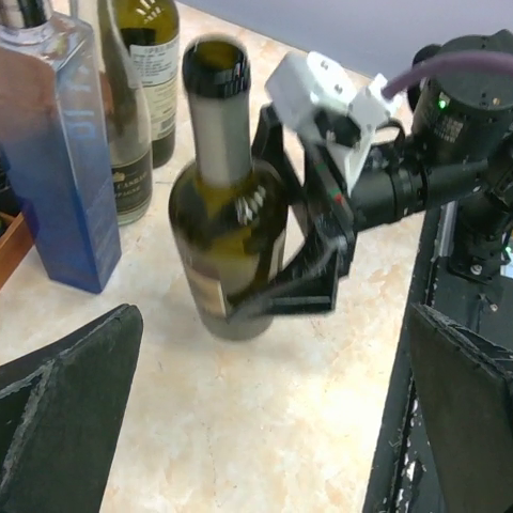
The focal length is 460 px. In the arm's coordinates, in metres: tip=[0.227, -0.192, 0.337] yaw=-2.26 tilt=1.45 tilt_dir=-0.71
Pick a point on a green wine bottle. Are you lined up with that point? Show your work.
Green wine bottle: at (228, 230)
Where the gripper would land if it went straight down: (223, 472)
Error right in the image: about -0.014 m
Error up in the image: about 0.092 m
Image right, in the arm's axes = (cos(yaw), sin(yaw)) = (cos(-2.26), sin(-2.26)) = (-0.636, -0.772)
Image up, in the arm's axes = (-sin(yaw), cos(yaw)) = (0.772, -0.636)
Move = error right * image right + error up * image up = -0.014 * (-0.636, -0.772) + 0.092 * (0.772, -0.636) = (0.080, -0.048) m
New position = tip + move = (0.227, -0.192) + (0.080, -0.048) = (0.307, -0.240) m
Distance to move = sqrt(0.080^2 + (-0.048)^2) = 0.093 m
Lined up (within 0.02 m)? 0.093 >= 0.02, so no
